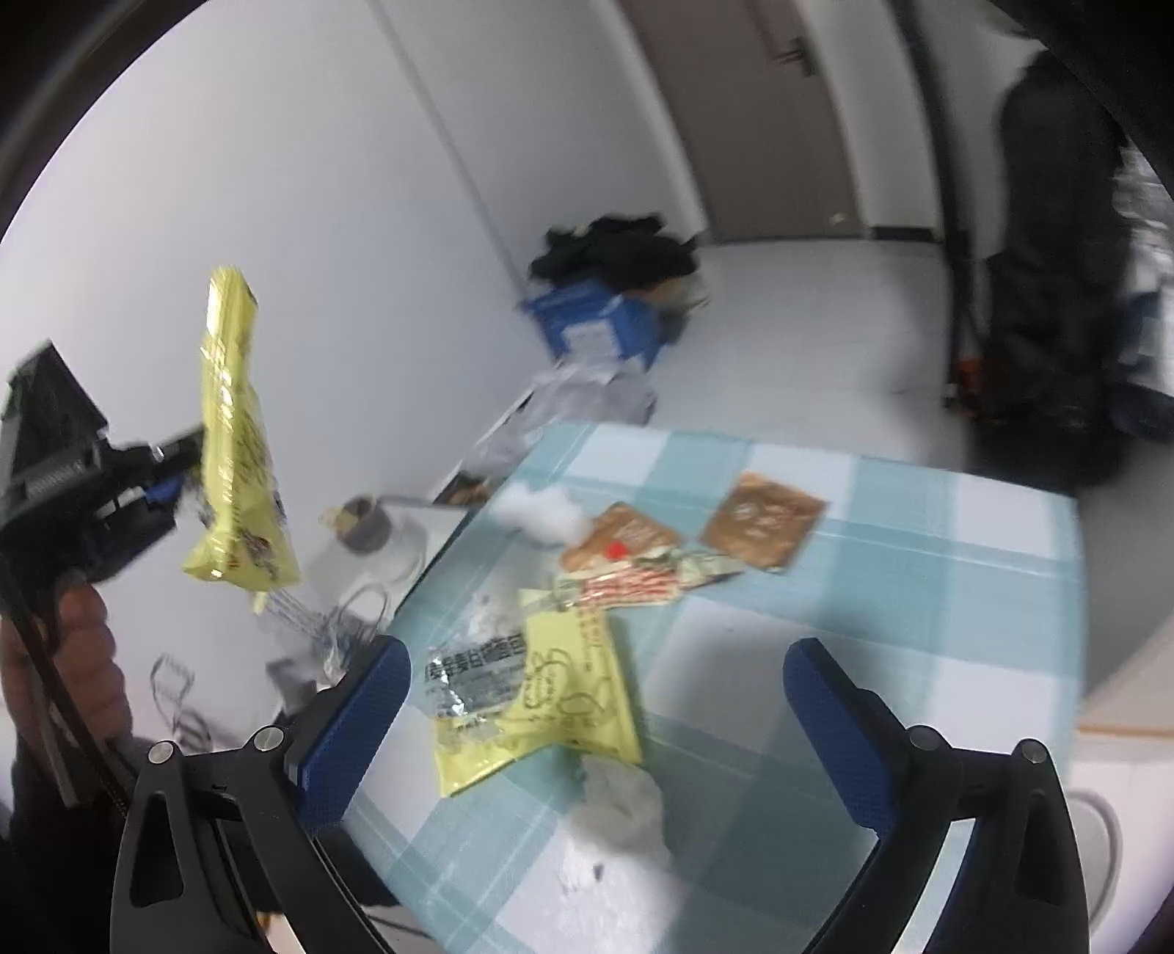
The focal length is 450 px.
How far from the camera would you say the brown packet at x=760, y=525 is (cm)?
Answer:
Around 26 cm
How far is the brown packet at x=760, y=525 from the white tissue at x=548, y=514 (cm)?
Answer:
Around 14 cm
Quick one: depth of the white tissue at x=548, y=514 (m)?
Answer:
Around 0.31 m
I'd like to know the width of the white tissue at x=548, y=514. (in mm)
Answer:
Around 40 mm
